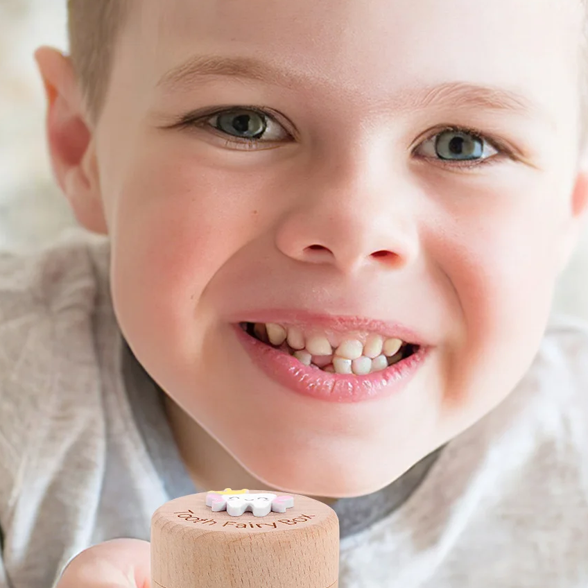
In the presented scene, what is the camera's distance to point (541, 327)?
498 mm

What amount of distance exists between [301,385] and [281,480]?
38 millimetres

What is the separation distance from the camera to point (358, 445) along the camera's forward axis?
0.45 m

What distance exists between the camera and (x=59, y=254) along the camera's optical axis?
0.61 m

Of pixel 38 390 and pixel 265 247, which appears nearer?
pixel 265 247

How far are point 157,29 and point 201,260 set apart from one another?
87 mm

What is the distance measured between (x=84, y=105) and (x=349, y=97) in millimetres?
180

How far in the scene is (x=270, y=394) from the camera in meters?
0.45

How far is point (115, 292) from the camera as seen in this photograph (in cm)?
48

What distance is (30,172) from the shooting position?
111cm

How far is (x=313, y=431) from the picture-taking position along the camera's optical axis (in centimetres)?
45

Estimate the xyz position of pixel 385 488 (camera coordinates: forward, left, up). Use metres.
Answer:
(0.56, -0.04, -0.09)

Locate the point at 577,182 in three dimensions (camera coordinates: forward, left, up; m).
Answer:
(0.58, -0.13, 0.05)

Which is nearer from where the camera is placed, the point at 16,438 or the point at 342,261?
the point at 342,261

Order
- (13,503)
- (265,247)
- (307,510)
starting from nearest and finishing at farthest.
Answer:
1. (307,510)
2. (265,247)
3. (13,503)

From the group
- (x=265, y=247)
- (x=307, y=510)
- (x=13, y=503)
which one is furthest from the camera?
(x=13, y=503)

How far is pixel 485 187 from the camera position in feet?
1.50

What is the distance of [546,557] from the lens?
610mm

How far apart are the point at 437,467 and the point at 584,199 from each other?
0.47ft

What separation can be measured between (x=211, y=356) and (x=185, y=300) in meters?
0.02

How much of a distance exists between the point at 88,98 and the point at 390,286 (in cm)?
18

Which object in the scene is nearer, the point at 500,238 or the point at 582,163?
the point at 500,238

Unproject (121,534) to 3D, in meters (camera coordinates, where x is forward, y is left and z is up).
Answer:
(0.53, 0.07, -0.10)
